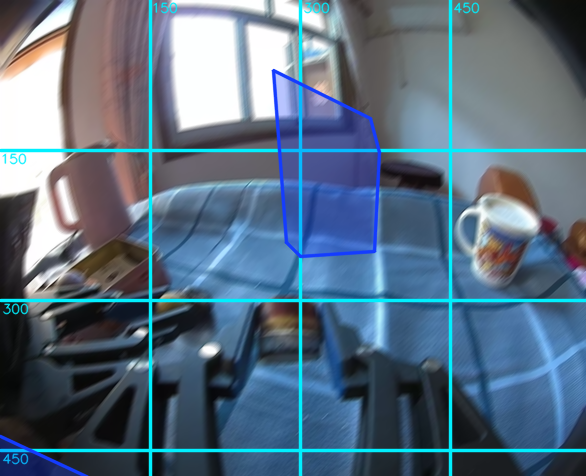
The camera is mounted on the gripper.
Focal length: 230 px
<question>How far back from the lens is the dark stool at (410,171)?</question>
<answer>63.7 in</answer>
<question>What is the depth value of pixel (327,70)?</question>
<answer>66.5 in</answer>
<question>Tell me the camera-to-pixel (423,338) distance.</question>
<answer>6.5 in</answer>
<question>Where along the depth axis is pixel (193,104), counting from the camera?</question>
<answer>42.2 in</answer>
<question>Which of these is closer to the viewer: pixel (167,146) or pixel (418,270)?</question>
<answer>Pixel (418,270)</answer>
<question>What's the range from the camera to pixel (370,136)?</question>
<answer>80.9 in</answer>
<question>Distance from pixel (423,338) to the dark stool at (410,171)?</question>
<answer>74.1 in</answer>
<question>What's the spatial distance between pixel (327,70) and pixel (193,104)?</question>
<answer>58.1 in</answer>
